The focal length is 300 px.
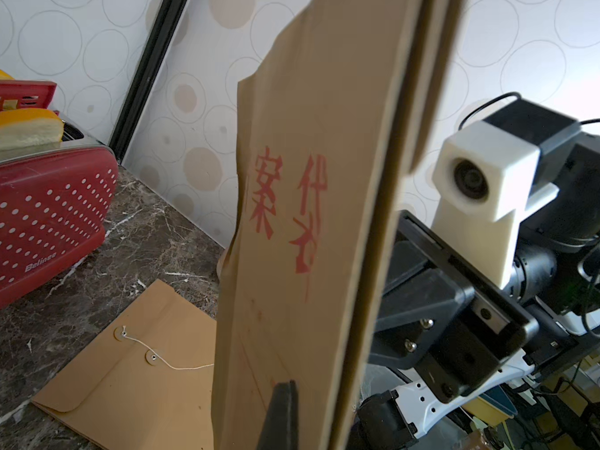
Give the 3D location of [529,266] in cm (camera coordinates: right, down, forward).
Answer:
(16.0, 2.8, 20.9)

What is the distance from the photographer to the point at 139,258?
1.823 ft

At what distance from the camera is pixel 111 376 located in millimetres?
388

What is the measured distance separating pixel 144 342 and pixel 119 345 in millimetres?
34

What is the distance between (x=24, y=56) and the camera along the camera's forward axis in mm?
467

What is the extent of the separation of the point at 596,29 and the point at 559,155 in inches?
25.30

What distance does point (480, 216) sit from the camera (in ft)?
0.458

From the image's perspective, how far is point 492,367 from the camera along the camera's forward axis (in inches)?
6.30

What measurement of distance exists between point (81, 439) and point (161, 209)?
0.457 meters

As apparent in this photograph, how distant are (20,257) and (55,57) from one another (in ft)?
1.175

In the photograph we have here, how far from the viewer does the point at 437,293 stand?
0.156 metres

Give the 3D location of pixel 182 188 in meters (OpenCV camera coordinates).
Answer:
(-0.311, -0.089, 0.784)

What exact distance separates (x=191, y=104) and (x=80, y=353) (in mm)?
538

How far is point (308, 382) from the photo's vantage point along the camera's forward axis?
0.253 ft

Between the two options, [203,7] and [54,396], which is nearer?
[54,396]

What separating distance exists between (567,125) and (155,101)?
31.51 inches

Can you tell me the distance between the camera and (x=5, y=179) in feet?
0.926

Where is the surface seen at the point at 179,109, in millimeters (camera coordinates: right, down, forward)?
(-292, -260, 722)

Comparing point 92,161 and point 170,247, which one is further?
point 170,247

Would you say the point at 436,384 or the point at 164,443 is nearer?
the point at 436,384

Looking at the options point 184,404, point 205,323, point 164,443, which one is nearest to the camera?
point 164,443

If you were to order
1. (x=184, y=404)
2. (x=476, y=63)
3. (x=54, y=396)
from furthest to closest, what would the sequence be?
(x=476, y=63)
(x=184, y=404)
(x=54, y=396)

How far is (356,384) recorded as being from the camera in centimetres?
6.9
